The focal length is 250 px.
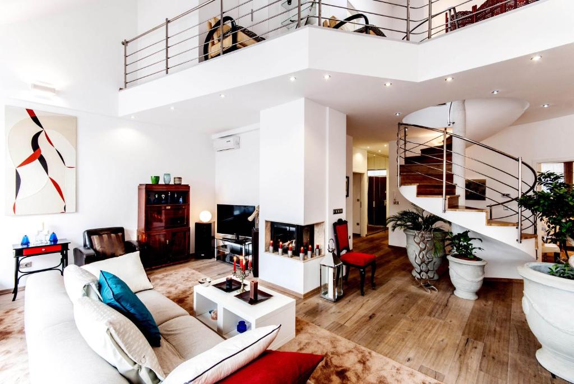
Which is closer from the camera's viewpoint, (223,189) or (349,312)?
(349,312)

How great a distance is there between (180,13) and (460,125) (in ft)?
17.2

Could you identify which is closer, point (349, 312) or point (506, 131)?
point (349, 312)

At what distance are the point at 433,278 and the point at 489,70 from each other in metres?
3.16

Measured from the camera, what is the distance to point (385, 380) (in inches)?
79.5

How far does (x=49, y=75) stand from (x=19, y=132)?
100cm

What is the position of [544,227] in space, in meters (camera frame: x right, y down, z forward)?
(5.22, 0.72, 5.10)

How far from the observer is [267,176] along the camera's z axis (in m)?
4.13

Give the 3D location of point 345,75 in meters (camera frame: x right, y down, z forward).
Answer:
(0.68, -1.35, 2.93)

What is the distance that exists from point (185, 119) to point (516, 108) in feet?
18.4

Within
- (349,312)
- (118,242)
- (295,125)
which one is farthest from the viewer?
(118,242)

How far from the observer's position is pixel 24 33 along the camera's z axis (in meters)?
3.73

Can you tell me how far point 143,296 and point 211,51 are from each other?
11.8 feet

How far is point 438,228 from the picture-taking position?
168 inches

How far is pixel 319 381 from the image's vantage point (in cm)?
200

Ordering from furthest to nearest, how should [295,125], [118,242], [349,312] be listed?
[118,242], [295,125], [349,312]

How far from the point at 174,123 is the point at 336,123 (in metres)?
3.26

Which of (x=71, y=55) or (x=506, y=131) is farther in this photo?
(x=506, y=131)

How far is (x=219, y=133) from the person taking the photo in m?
5.93

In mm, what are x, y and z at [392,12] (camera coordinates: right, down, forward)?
(2612, -4458, 6258)

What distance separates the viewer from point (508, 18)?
102 inches

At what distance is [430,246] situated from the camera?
13.4 feet

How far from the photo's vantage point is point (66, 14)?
13.5 feet
